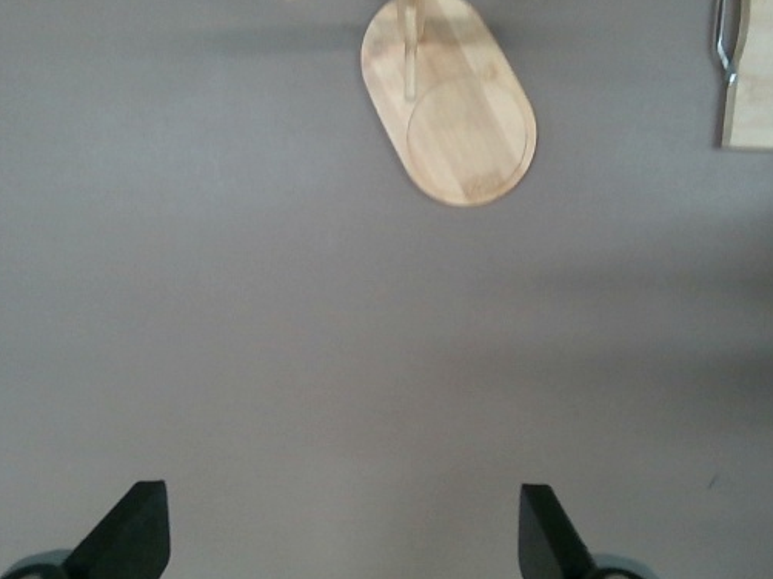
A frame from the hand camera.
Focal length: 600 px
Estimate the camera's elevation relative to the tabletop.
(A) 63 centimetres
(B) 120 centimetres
A
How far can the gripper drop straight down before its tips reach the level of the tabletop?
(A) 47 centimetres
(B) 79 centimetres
A
